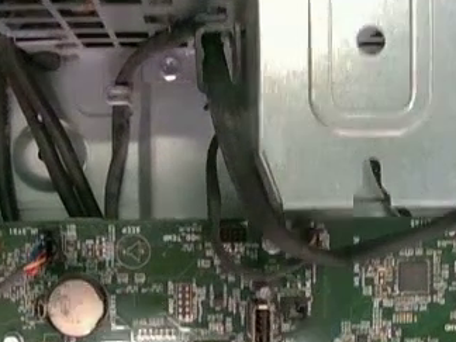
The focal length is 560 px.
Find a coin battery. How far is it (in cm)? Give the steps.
Position in the image: (76, 306)
Edges: (75, 277), (75, 337)
Apparent span = 337 - 277 = 60 px
True span ≈ 2.1 cm
Distance = focal length · true span / apparent span = 560 · 2.1 / 60 = 19.6 cm
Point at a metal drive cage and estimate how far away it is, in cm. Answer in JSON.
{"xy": [363, 27], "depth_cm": 12.0}
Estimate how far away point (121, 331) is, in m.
0.20
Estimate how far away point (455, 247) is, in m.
0.21
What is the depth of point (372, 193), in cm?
12.2
